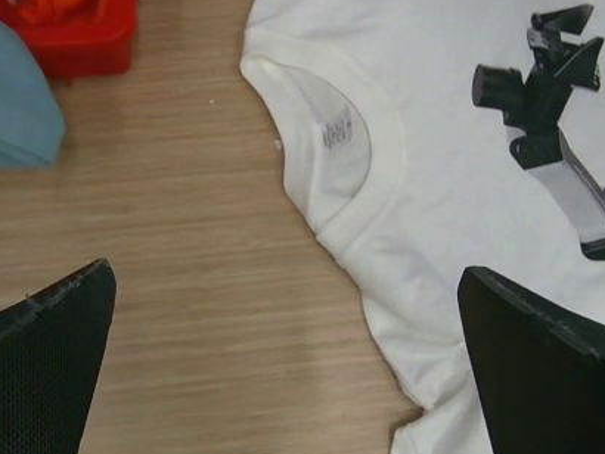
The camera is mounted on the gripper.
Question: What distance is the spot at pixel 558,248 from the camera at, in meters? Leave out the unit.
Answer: 0.419

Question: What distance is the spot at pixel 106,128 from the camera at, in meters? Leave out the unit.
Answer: 0.418

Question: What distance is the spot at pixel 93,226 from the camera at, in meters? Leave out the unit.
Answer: 0.403

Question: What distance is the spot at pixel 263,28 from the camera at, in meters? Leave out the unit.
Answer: 0.441

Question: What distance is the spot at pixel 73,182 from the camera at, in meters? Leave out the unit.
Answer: 0.408

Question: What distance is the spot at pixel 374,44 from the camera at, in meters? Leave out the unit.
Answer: 0.445

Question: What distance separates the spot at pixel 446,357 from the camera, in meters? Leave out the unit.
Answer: 0.395

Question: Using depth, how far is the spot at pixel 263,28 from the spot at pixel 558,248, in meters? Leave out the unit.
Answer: 0.275

